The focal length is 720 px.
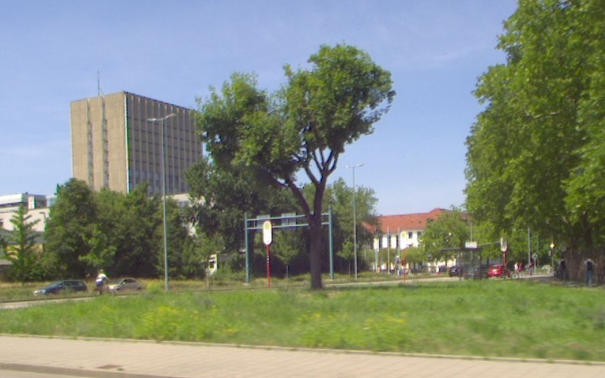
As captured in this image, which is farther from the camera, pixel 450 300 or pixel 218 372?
pixel 450 300

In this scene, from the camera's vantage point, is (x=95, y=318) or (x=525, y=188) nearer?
(x=95, y=318)

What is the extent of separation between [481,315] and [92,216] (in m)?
64.5

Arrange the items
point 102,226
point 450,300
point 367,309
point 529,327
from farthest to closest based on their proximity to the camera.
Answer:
point 102,226, point 450,300, point 367,309, point 529,327

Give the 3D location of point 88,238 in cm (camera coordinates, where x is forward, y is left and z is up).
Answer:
(7550, 2234, -503)

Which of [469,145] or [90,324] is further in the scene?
[469,145]

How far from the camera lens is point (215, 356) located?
1261 cm

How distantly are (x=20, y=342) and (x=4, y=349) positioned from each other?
1250 millimetres

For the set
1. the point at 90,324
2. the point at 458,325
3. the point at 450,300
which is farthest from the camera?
the point at 450,300

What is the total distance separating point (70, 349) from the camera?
1419 cm

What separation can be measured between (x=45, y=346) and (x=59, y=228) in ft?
205

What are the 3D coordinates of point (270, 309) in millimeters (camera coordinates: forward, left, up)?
(19988, 898, -3259)

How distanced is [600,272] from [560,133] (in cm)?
1029

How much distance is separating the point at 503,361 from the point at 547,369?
80 centimetres

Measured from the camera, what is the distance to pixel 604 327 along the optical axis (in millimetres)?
14831

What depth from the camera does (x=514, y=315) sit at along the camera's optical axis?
19.3 m

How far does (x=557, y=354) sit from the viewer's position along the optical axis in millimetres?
10895

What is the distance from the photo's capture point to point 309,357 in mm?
12105

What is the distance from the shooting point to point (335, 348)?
41.1 ft

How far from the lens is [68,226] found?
74.6 meters

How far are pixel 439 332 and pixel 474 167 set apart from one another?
39.1 meters

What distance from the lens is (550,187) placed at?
40799mm

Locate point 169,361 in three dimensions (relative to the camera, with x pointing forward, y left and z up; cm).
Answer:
(1217, 229, -285)
